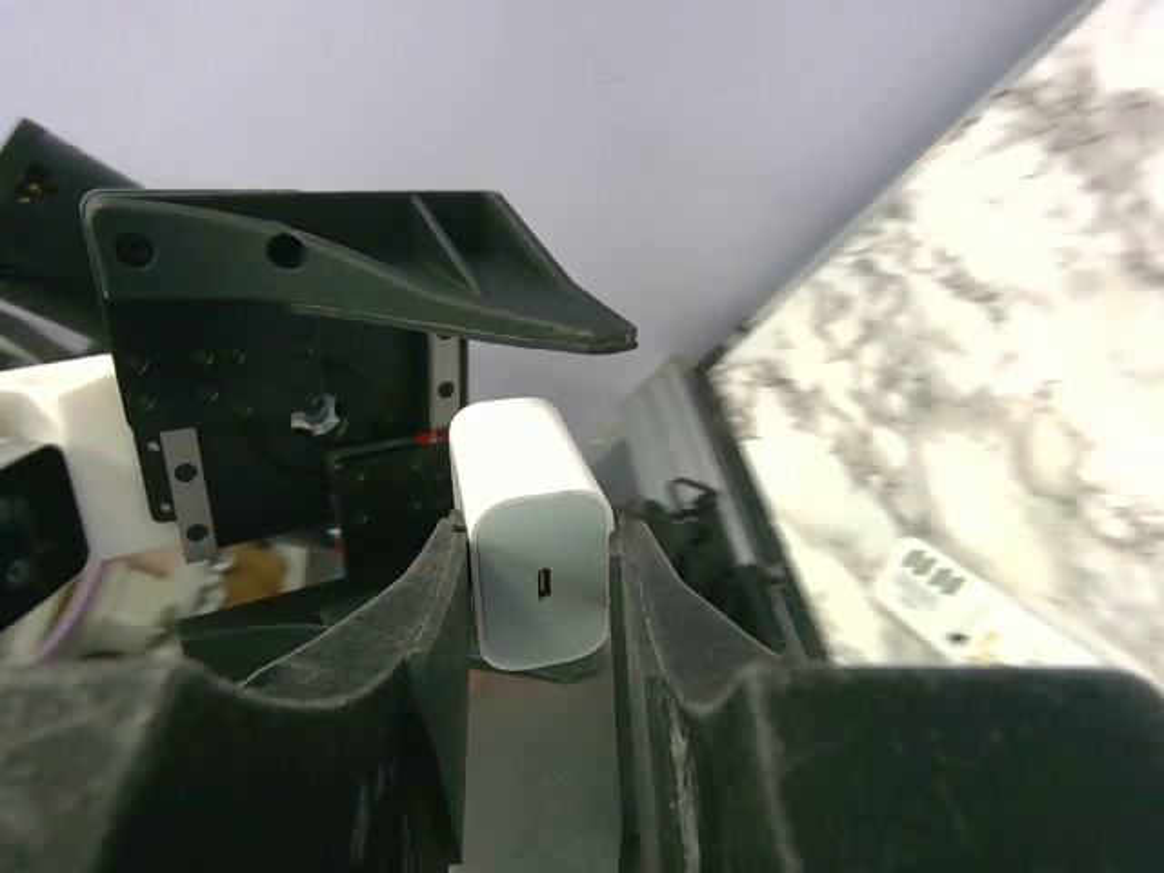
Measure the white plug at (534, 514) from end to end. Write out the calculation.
Real size ≈ 5.9 cm
Endpoints: (515, 398), (559, 662)
Size in pixels = √((559 − 515)² + (662 − 398)²) = 268 px
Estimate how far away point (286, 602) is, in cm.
21.5
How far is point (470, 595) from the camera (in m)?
0.130
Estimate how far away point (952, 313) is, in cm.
53.5
